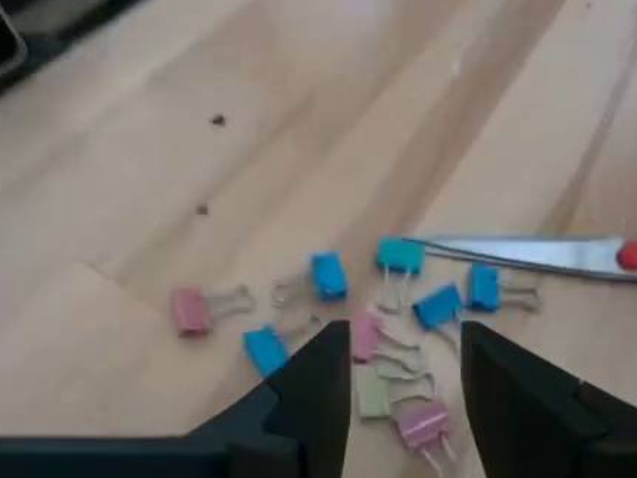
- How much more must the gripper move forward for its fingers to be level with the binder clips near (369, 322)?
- Still 3.9 centimeters.
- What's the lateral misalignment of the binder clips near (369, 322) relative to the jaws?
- My estimate is 0.6 centimeters left.
